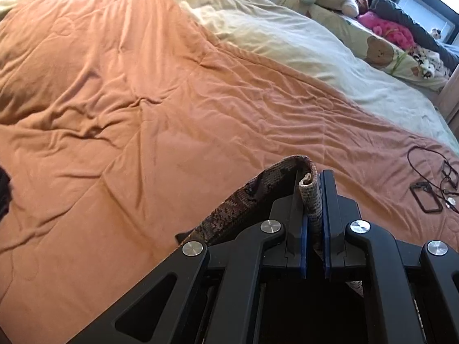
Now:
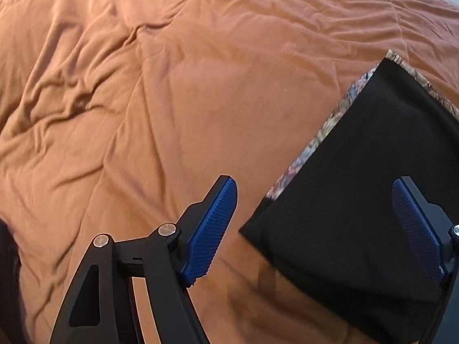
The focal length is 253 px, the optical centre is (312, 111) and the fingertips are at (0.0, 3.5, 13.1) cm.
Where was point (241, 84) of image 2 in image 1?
[201, 153]
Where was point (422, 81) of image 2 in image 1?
[319, 176]
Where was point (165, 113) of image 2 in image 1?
[151, 157]
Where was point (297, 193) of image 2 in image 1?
[225, 225]
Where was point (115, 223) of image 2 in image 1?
[100, 210]
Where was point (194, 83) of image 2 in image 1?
[172, 145]
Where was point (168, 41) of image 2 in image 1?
[159, 114]
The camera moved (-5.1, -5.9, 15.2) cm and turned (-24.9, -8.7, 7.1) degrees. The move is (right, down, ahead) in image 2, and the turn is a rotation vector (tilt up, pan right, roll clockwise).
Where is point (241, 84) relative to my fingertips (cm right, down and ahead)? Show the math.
In image 1: (201, 153)
Lens distortion: too large to triangulate
Estimated depth ≈ 27.1 cm
Right of the camera ≈ -7.8 cm
Down from the camera ≈ -3.0 cm
From the fingertips = (right, down, depth) - fingertips = (-7.8, -3.0, 27.1) - (0.0, 3.5, 13.1) = (-7.8, -6.5, 14.0) cm
Between the fingers? no
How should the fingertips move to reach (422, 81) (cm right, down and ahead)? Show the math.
In image 1: (319, 176)
Lens distortion: too large to triangulate
Estimated depth ≈ 32.8 cm
Right of the camera ≈ 15.5 cm
Down from the camera ≈ -4.3 cm
From the fingertips = (right, down, depth) - fingertips = (15.5, -4.3, 32.8) - (0.0, 3.5, 13.1) = (15.5, -7.8, 19.7) cm
Between the fingers? no
